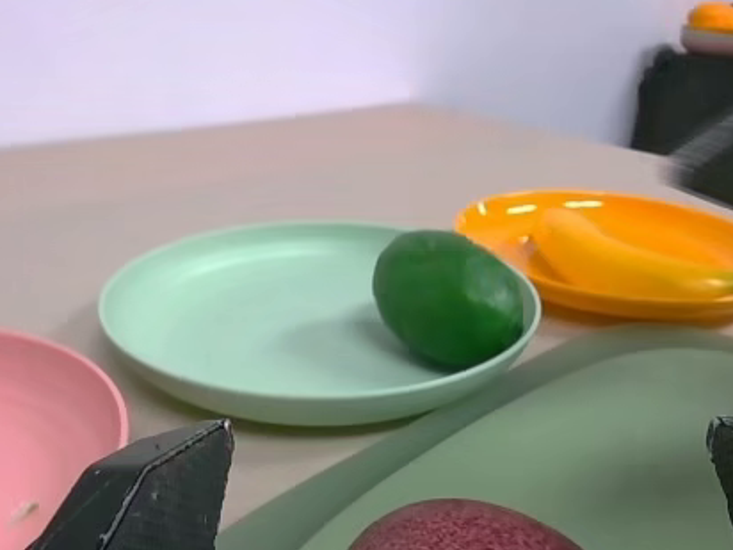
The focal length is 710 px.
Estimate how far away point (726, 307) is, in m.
0.34
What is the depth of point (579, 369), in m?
0.31
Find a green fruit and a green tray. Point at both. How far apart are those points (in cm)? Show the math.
Green fruit: pixel (451, 299), depth ≈ 29.0 cm
Green tray: pixel (584, 440), depth ≈ 26.1 cm
Gap in the image plane ≈ 7.3 cm
Depth gap = 29.0 − 26.1 = 2.9 cm
Total distance = √(gap in the image plane² + depth gap²) = √(7.3² + 2.9²) = 7.9 cm
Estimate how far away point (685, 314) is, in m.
0.35
